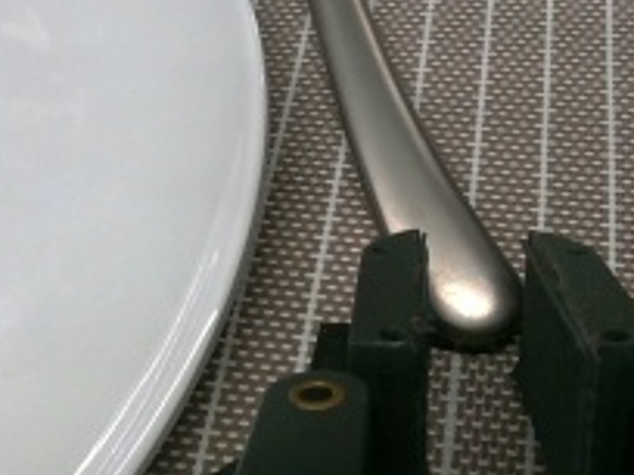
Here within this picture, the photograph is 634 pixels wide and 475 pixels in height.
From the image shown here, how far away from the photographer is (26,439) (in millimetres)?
106

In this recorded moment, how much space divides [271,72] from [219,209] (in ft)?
0.145

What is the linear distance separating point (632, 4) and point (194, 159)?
0.099m

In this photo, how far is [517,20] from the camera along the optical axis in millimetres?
141

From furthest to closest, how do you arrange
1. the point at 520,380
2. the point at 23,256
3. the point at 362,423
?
the point at 23,256 → the point at 520,380 → the point at 362,423

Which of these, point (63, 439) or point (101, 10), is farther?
point (101, 10)

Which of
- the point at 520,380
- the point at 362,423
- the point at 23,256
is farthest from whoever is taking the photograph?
the point at 23,256

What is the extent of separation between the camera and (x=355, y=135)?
12.6 centimetres

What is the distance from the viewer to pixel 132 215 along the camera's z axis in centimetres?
12.2

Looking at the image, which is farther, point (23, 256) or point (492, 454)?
point (23, 256)

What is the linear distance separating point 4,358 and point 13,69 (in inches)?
2.41

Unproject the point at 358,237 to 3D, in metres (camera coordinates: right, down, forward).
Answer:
(0.008, 0.000, 0.118)

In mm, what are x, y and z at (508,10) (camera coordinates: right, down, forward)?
(42, -49, 143)

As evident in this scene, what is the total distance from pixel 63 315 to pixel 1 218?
0.084 ft

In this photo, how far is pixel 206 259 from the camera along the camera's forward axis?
106 millimetres

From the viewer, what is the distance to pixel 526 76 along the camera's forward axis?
135mm

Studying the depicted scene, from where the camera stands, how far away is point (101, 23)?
14.3 centimetres

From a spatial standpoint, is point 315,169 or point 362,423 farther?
point 315,169

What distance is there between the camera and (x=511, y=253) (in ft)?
0.347

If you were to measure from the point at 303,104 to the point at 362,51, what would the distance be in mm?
16

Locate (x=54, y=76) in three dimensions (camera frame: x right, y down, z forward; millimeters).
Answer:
(-51, -32, 142)

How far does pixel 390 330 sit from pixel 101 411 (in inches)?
2.00

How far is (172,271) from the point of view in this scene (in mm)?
111
